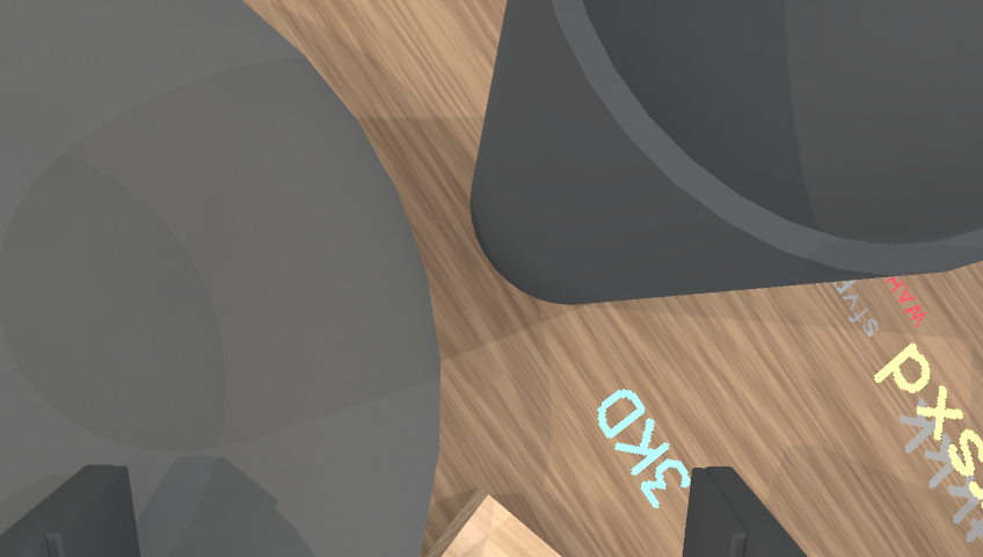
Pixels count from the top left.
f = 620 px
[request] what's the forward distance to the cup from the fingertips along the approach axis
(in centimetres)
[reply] Approximately 2.3 cm
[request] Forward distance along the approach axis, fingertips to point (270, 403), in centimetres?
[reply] Approximately 1.5 cm
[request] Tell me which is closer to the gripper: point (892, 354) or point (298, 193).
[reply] Point (298, 193)
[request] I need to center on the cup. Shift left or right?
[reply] Right
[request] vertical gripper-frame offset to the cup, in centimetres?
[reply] 7.1 cm up
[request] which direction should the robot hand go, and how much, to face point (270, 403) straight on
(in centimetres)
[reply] 2.9 cm to the left / 1.6 cm up
